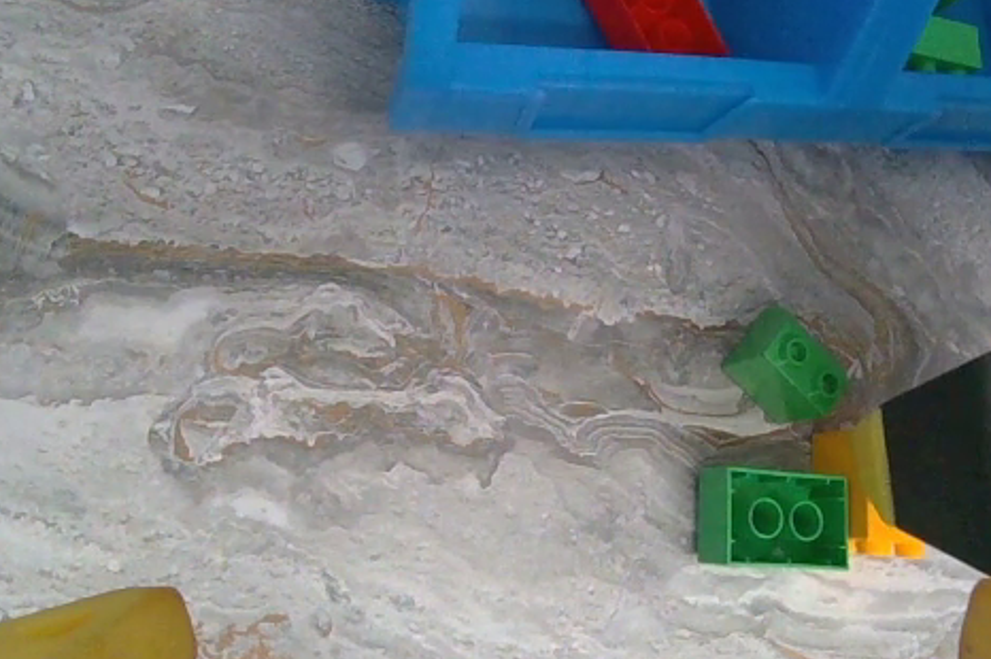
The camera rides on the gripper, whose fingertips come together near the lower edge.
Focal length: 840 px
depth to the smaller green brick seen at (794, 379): 28.3 centimetres
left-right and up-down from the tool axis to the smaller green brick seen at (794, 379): Right 7.6 centimetres / down 6.9 centimetres
